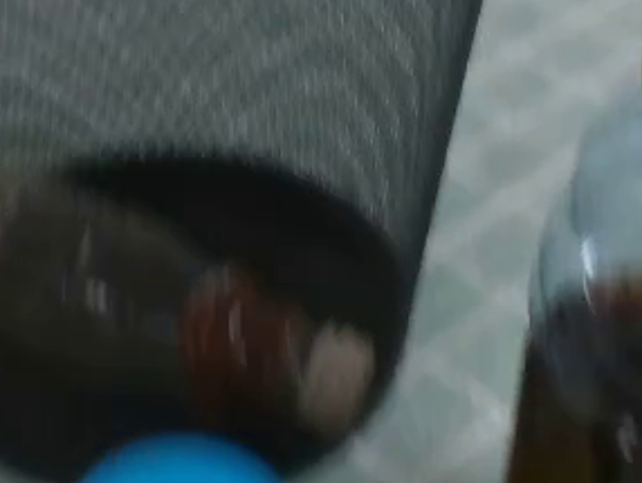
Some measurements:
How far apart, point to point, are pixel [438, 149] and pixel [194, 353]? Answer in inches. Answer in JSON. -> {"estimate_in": 4}
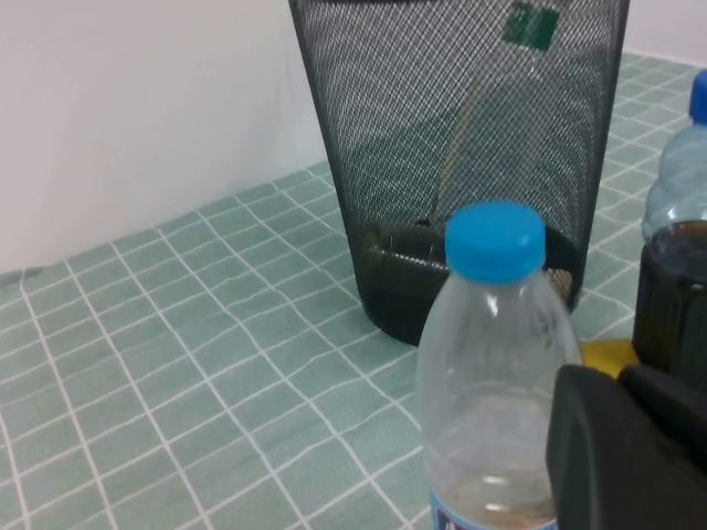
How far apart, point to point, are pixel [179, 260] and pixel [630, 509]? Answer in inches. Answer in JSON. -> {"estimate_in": 24}
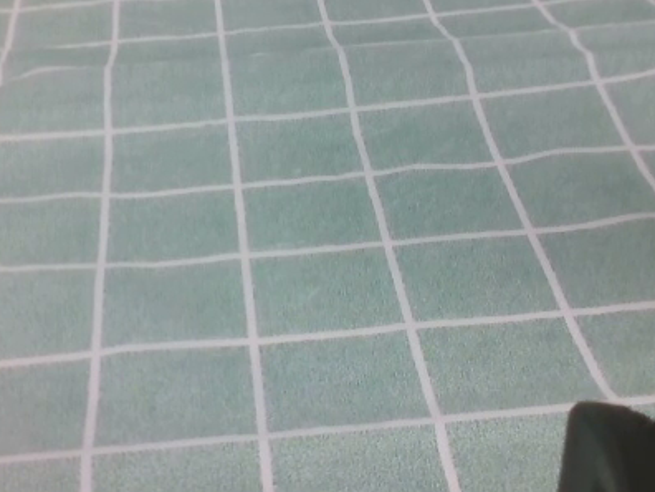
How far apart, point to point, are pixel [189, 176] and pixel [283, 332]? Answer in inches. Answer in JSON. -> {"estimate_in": 3}
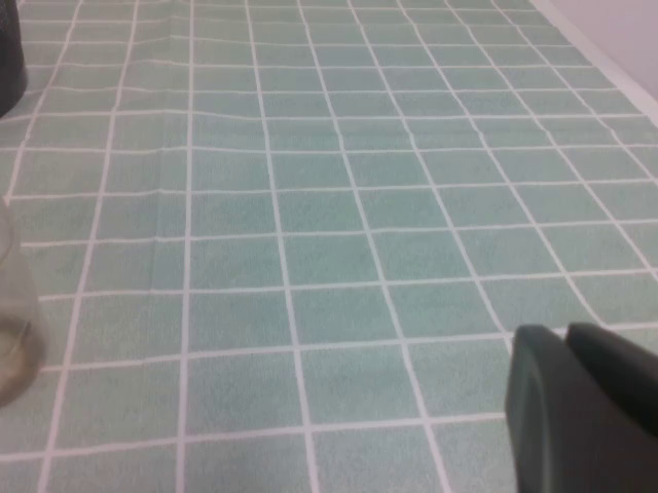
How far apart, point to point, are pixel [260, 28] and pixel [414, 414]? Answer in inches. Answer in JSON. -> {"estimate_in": 20}
